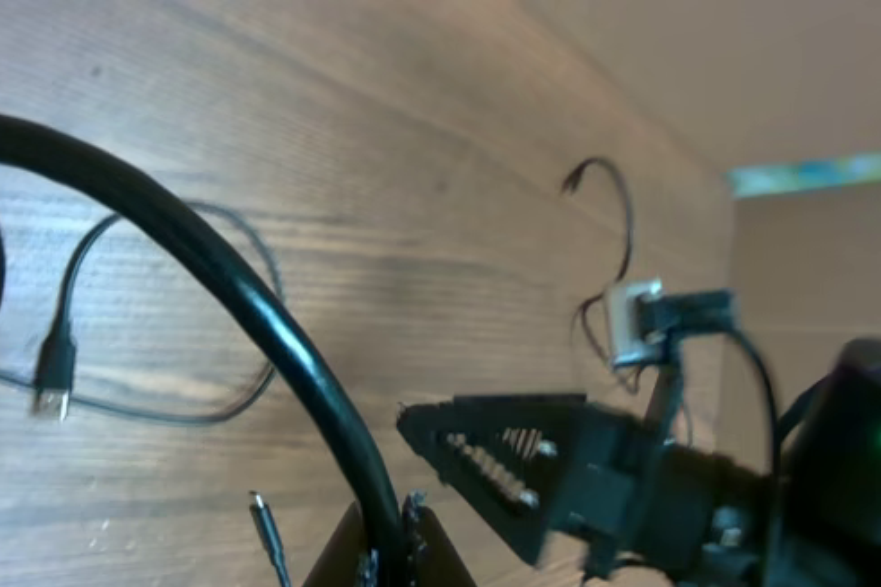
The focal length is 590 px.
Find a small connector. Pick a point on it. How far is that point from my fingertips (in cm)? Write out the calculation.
Where the fingertips would meet: pixel (392, 531), depth ≈ 9.5 cm
Small connector: pixel (60, 350), depth ≈ 29.2 cm
Forward = object depth - fingertip depth = 29.2 - 9.5 = 19.7 cm
Right of the fingertips ≈ -17.0 cm
Down from the fingertips ≈ -2.1 cm
Total distance = √(forward² + right² + down²) = √(19.7² + (-17.0)² + (-2.1)²) = 26.1 cm
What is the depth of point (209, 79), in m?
0.34
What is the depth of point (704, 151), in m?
0.82
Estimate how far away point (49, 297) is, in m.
0.29
